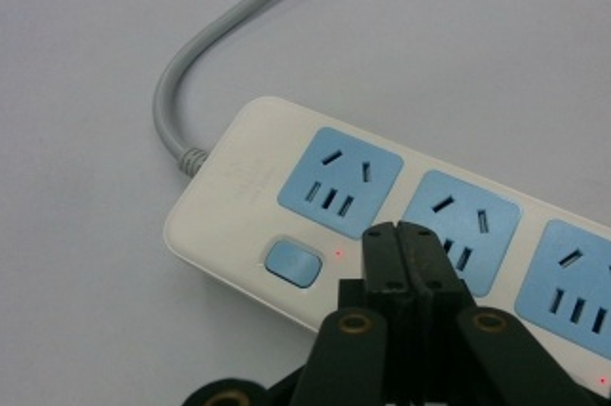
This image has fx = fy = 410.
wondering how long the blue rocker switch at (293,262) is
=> About 2 cm.
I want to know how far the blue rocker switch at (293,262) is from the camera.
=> Roughly 14 cm.
